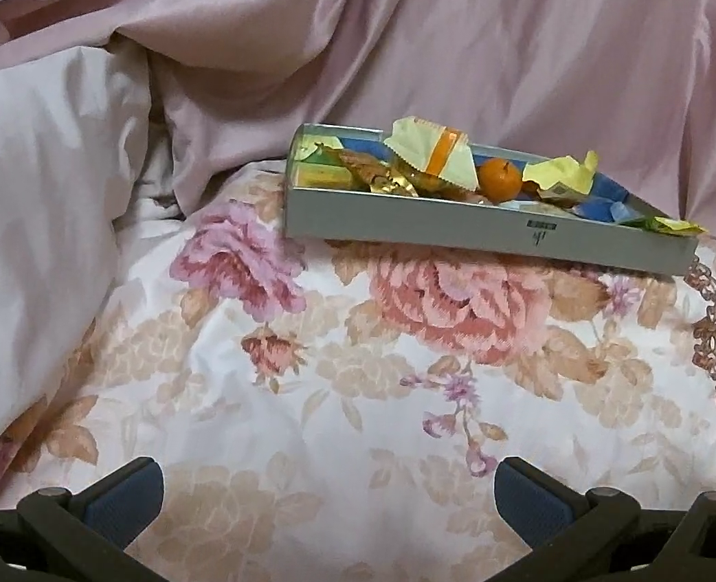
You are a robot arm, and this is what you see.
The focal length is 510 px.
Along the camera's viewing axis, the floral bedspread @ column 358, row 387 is 32.5 centimeters out.
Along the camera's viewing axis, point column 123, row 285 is 35.7 centimeters out.
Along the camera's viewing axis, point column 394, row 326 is 37.5 centimeters out.
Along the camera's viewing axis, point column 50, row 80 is 26.7 centimeters out.
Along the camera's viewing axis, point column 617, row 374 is 36.4 centimeters out.
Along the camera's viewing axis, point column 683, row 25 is 59.2 centimeters out.
